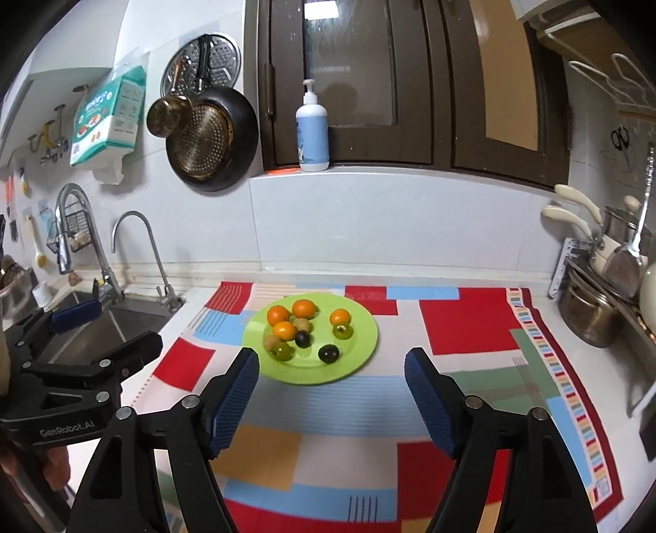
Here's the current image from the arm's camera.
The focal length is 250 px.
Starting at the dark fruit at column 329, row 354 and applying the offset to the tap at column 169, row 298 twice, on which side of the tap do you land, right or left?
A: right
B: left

B

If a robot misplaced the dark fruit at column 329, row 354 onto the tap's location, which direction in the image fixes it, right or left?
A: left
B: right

B

